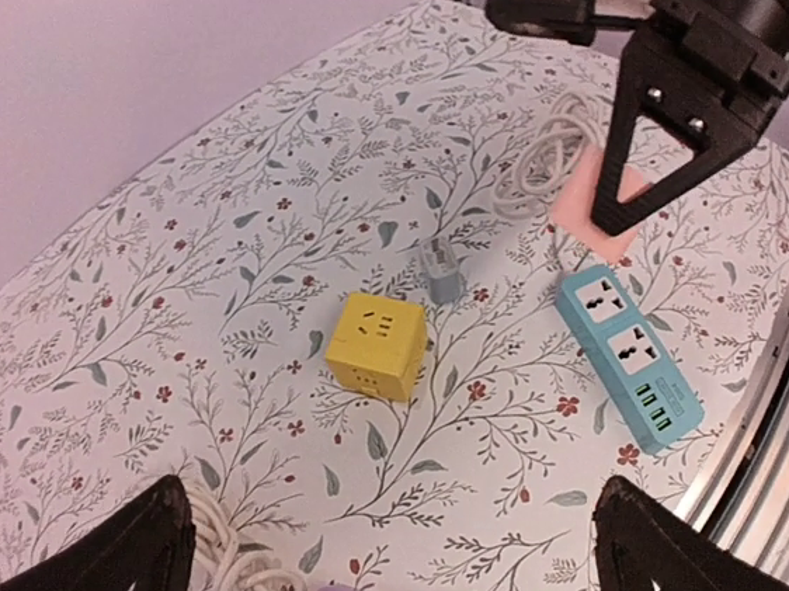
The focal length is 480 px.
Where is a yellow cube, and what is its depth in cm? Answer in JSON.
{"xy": [375, 351], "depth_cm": 33.1}
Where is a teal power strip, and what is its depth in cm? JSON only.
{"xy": [638, 371], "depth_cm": 32.3}
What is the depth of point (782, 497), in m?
0.263
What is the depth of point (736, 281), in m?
0.382
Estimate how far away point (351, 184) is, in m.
0.513
